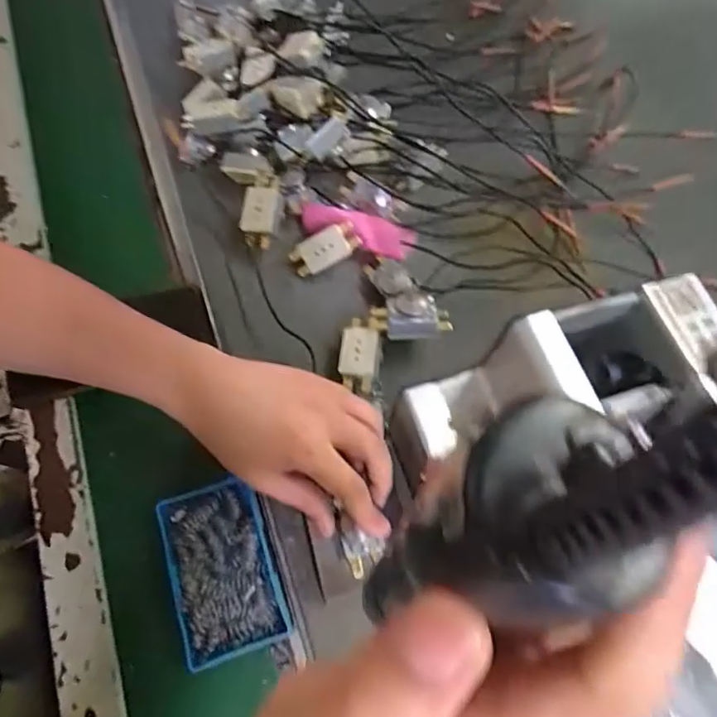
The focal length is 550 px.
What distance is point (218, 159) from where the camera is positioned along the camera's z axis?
1.591 ft

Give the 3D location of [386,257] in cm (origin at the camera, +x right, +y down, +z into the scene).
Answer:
(2.4, -8.7, 46.9)

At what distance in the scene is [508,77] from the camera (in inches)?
22.83

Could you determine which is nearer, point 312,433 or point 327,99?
point 312,433

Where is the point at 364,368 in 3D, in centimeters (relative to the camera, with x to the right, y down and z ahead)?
(0.5, 0.7, 41.7)

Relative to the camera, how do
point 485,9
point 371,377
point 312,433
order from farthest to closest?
point 485,9, point 371,377, point 312,433

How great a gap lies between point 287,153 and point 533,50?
316mm

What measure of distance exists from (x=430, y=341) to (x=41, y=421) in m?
0.314

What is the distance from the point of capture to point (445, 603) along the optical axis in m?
0.104

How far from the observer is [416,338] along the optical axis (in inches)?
16.54

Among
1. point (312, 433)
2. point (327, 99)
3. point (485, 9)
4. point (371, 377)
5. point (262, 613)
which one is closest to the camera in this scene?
point (312, 433)

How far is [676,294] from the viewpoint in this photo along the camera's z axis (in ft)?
1.051

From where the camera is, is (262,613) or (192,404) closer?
(192,404)

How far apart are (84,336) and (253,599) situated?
0.210 metres

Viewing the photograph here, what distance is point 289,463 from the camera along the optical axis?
331 mm

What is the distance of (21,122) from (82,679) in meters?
0.507

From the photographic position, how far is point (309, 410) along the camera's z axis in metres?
0.333

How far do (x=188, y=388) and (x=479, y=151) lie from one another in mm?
343

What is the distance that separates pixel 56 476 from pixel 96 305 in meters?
0.149

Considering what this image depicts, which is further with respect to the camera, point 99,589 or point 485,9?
point 485,9

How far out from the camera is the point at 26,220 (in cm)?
50.4

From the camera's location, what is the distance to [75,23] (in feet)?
2.407

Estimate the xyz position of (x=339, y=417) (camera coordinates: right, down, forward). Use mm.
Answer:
(-12, 37, 344)
